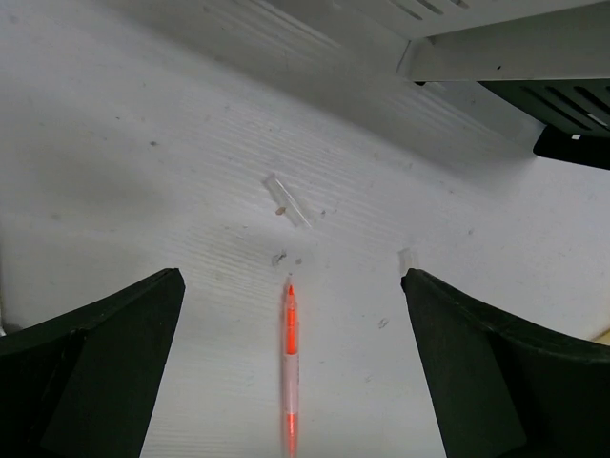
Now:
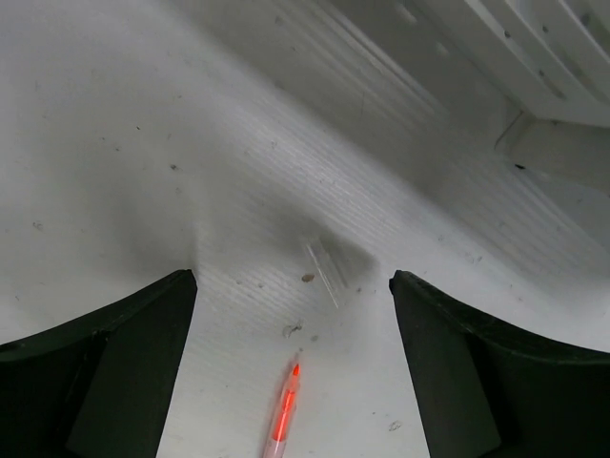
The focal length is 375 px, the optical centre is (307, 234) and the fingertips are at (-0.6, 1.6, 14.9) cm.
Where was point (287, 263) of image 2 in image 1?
[261, 203]
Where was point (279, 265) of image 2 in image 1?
[255, 206]
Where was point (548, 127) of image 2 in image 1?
[431, 47]
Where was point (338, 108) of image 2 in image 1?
[269, 68]
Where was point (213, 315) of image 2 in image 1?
[212, 260]
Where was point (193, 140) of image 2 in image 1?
[164, 118]
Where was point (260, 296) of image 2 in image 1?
[246, 235]
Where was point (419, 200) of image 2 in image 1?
[351, 129]
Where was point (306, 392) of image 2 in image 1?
[303, 308]
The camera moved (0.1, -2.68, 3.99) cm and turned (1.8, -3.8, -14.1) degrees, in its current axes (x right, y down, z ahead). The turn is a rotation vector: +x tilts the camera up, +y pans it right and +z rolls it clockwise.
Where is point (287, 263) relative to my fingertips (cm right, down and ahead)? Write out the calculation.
Match in image 1: (261, 203)
Lens distortion: small
Without the rotation = (261, 203) rotated by (-1.8, 3.8, 14.1) degrees = (293, 208)
Parallax in y = 208 - 263 = -55 px
Pixels from centre = 208 - 234 = -26 px
Depth = (focal length * move down - pixels from centre * move ahead) / parallax = (375 * (-2.68) - (-26) * 3.99) / (-55) = (-1005 - (-103.74)) / (-55) = -901.26 / (-55) = 16.4 cm
Right of the camera = (x - centre x) * depth / focal length = (287 - 307) * 16.4 / 375 = -0.9 cm
Down from the camera = (y - centre y) * depth / focal length = (263 - 234) * 16.4 / 375 = 1.3 cm
Offset = (right, down, depth) - fingertips = (-0.9, 1.3, 16.4) - (-0.6, 1.6, 14.9) = (-0.3, -0.3, 1.5) cm
Between the fingers? maybe
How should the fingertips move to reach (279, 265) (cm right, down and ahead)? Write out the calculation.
Match in image 1: (255, 206)
Lens distortion: small
Without the rotation = (255, 206) rotated by (-1.8, 3.8, 14.1) degrees = (287, 209)
Parallax in y = 209 - 265 = -56 px
Pixels from centre = 209 - 234 = -25 px
Depth = (focal length * move down - pixels from centre * move ahead) / parallax = (375 * (-2.68) - (-25) * 3.99) / (-56) = (-1005 - (-99.75)) / (-56) = -905.25 / (-56) = 16.2 cm
Right of the camera = (x - centre x) * depth / focal length = (279 - 307) * 16.2 / 375 = -1.2 cm
Down from the camera = (y - centre y) * depth / focal length = (265 - 234) * 16.2 / 375 = 1.3 cm
Offset = (right, down, depth) - fingertips = (-1.2, 1.3, 16.2) - (-0.6, 1.6, 14.9) = (-0.6, -0.3, 1.3) cm
Between the fingers? maybe
